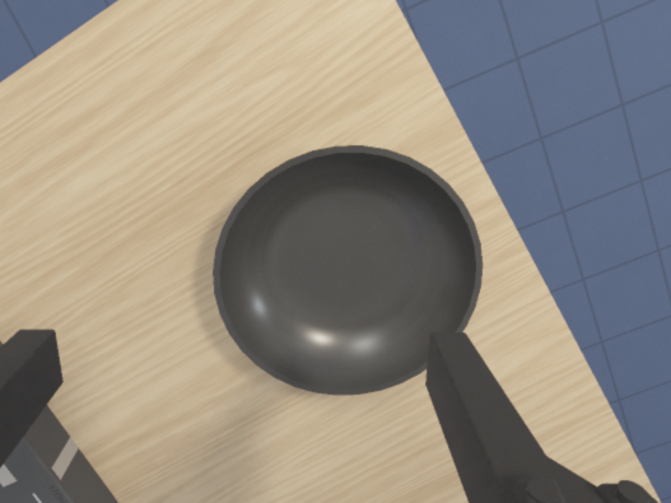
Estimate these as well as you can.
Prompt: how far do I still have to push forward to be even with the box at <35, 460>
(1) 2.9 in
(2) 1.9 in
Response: (1) 2.9 in

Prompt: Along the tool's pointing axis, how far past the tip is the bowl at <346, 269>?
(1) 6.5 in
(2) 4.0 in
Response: (2) 4.0 in

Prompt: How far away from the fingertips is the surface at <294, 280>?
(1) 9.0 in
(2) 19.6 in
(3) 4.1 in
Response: (3) 4.1 in

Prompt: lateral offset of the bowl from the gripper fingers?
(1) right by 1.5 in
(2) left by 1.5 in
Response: (1) right by 1.5 in

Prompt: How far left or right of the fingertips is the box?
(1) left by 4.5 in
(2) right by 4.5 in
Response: (1) left by 4.5 in

